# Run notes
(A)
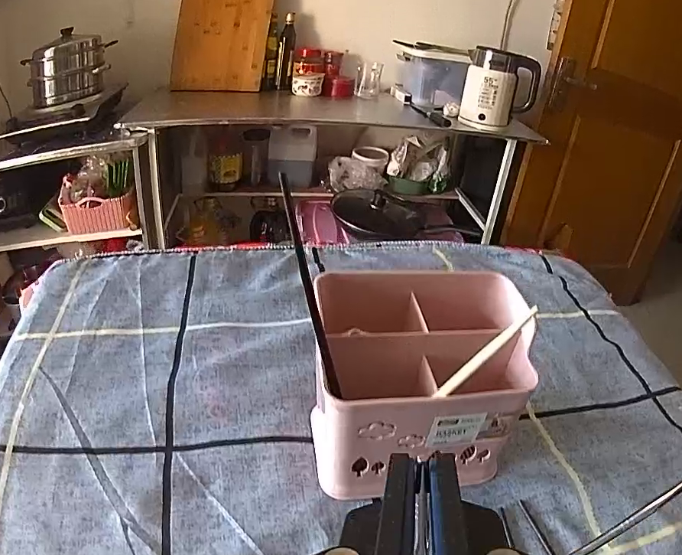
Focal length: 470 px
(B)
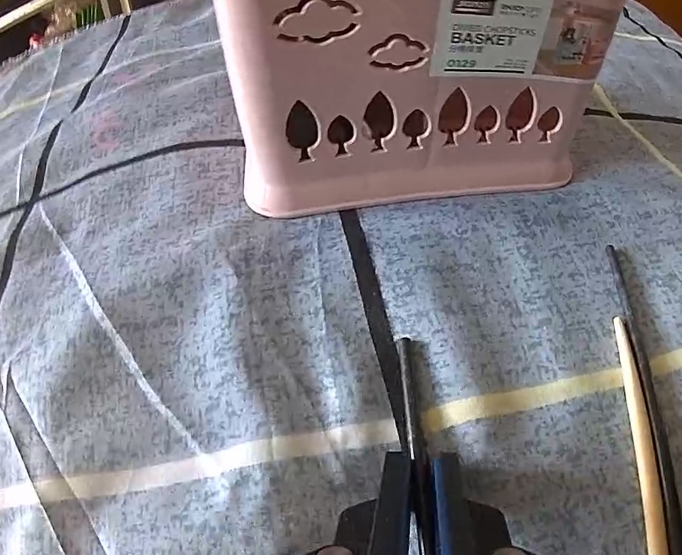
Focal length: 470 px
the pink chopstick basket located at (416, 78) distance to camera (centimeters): 15.2
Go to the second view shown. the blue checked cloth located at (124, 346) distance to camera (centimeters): 15.1
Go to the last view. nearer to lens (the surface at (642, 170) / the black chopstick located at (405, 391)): black chopstick located at (405, 391)
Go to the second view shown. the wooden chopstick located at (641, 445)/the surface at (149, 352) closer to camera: wooden chopstick located at (641, 445)
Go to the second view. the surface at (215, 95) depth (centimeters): 25.1
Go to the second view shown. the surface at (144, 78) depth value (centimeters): 28.1
